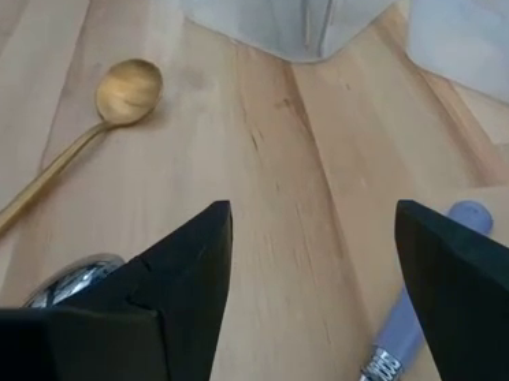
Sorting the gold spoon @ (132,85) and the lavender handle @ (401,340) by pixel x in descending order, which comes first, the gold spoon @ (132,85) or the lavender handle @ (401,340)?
The lavender handle
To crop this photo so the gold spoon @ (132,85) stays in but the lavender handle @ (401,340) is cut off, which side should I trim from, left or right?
Right
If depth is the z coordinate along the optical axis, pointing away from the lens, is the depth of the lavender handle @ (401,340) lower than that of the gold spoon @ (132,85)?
Yes
